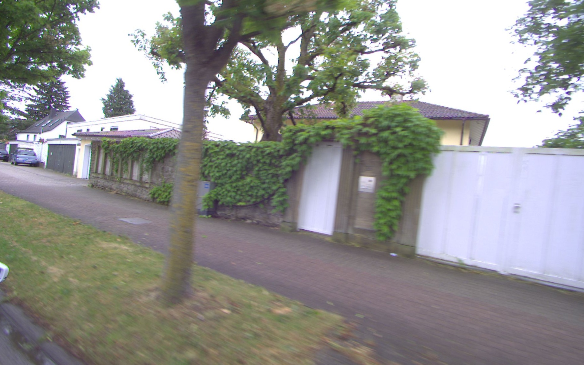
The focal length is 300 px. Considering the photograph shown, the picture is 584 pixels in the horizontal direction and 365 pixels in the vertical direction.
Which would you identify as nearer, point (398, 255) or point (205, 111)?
point (205, 111)

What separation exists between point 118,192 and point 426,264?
1204cm

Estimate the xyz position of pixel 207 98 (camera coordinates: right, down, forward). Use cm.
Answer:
(-85, -80, 307)

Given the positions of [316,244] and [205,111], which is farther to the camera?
[316,244]

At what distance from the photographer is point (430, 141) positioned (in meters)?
5.71

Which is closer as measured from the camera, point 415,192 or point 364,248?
point 415,192

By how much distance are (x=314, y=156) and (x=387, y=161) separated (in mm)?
2011

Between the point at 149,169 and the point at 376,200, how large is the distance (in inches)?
332

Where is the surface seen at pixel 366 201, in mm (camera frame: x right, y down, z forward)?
(1626, 396, 6589)

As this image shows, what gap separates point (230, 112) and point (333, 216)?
10.2 metres

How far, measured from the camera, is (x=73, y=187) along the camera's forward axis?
44.6ft

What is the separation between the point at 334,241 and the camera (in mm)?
6771

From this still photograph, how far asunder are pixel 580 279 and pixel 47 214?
10.6m

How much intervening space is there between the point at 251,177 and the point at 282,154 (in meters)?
1.16

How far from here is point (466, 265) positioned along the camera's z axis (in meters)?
5.70

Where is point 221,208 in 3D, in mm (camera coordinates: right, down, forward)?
(-2095, 768, 9080)

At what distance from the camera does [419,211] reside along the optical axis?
5.90 m

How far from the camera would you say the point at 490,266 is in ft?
18.1

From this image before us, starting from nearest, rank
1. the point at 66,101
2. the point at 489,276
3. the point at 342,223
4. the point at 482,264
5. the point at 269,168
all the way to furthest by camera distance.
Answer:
the point at 489,276 < the point at 482,264 < the point at 342,223 < the point at 269,168 < the point at 66,101

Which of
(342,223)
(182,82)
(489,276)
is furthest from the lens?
(342,223)

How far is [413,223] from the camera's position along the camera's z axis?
595 cm

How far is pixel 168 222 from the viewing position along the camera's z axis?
289 inches

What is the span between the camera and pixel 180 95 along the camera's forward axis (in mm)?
3023
